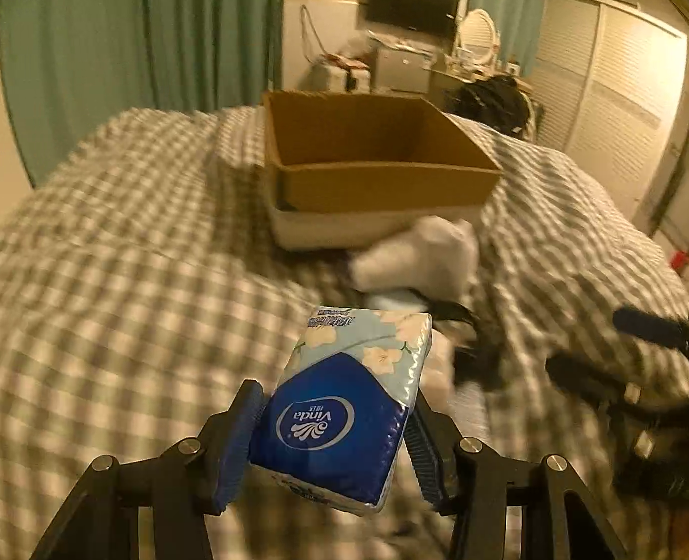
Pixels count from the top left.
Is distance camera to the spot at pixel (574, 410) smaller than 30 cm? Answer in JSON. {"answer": true}
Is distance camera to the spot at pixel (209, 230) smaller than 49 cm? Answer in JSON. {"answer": true}
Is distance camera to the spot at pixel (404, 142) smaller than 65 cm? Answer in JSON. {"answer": true}
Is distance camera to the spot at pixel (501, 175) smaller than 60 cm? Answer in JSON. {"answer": true}
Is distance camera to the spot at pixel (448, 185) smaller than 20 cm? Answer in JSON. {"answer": false}
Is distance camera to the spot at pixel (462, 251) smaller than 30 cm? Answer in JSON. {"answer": true}
